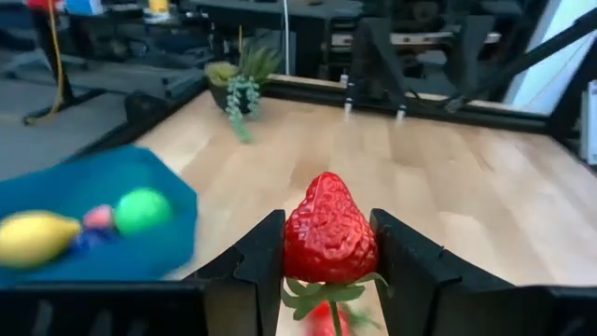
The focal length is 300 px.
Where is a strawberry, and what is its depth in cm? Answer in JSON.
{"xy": [330, 245], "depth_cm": 8.4}
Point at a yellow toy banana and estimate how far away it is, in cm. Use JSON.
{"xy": [38, 232], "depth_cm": 23.7}
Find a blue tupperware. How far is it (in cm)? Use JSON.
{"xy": [69, 188], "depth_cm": 27.7}
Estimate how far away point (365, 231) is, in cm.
9.0
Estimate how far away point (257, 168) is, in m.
0.409
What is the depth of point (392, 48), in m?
0.271
